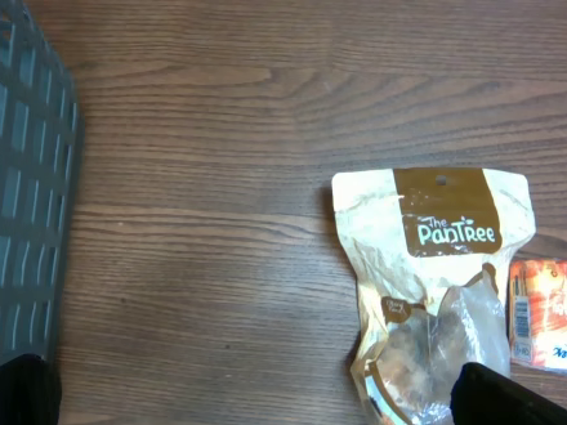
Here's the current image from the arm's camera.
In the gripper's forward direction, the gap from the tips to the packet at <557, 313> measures 165 mm.
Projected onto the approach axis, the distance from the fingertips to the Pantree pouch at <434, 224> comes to 184 mm.
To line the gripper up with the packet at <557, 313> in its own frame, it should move 214 mm to the right and 106 mm down.
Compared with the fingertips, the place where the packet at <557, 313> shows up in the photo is higher.
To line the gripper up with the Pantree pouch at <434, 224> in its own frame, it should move 123 mm to the right and 46 mm down.
